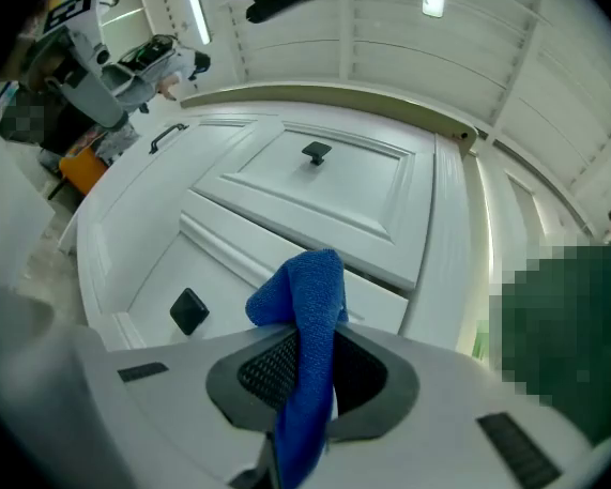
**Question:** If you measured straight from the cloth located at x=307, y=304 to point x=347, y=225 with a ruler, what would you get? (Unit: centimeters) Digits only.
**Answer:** 8.4

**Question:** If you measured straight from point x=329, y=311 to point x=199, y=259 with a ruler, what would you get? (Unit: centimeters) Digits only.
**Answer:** 13.7

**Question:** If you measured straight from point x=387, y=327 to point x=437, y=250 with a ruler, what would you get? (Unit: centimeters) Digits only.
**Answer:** 8.5

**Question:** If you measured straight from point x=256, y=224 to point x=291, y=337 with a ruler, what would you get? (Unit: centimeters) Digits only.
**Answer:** 11.0

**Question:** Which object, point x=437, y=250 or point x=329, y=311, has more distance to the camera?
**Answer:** point x=437, y=250

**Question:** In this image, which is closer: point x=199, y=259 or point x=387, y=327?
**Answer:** point x=387, y=327

